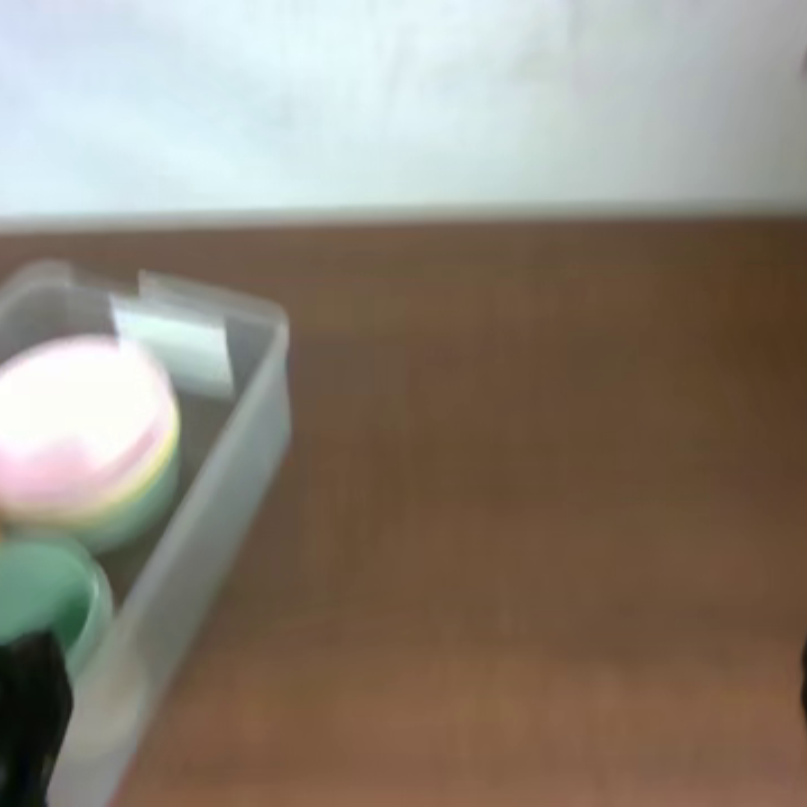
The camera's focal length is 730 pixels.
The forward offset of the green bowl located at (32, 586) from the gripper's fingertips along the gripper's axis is 17.7 cm.
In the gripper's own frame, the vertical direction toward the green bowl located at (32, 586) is down.
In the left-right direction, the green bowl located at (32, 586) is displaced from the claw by 16.7 cm left.
